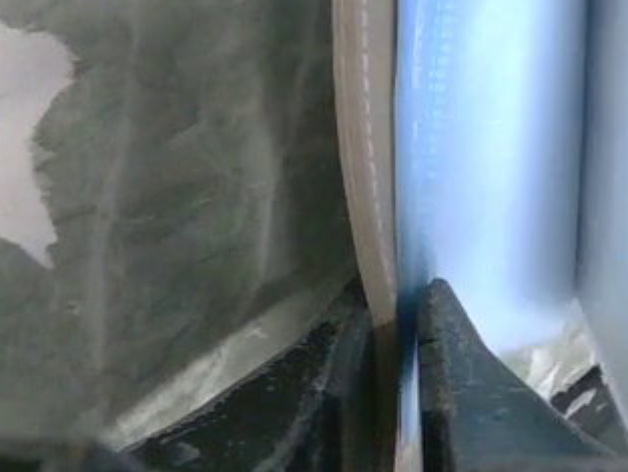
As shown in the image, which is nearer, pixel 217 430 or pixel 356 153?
pixel 217 430

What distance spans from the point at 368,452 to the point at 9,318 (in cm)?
5.5

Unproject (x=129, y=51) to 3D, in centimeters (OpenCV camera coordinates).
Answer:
(-2.5, -2.6, 12.6)

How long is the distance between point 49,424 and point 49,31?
6.1 centimetres

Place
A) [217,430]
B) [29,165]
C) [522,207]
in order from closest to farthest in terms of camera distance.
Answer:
1. [217,430]
2. [29,165]
3. [522,207]

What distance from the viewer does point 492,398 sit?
0.298 ft

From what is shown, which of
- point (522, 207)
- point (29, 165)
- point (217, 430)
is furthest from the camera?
point (522, 207)

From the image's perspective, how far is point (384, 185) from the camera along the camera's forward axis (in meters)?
0.131

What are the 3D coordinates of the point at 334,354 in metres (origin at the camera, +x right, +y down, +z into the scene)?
(0.003, 0.014, 0.107)

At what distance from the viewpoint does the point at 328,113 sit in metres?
0.150

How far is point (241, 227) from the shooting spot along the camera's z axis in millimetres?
149

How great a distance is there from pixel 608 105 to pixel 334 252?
2.22 inches

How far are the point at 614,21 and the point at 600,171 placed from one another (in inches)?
1.08

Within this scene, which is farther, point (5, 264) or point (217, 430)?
point (5, 264)

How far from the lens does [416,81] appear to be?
12.9cm

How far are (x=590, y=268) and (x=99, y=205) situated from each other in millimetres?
88

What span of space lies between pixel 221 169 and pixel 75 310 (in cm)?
3.1

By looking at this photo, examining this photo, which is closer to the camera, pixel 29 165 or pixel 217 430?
pixel 217 430

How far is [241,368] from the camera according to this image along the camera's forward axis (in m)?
0.160

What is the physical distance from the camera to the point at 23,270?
0.129 meters

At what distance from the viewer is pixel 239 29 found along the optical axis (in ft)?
0.441

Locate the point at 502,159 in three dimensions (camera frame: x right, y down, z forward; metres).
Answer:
(0.033, -0.013, 0.146)

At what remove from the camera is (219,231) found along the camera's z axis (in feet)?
0.480
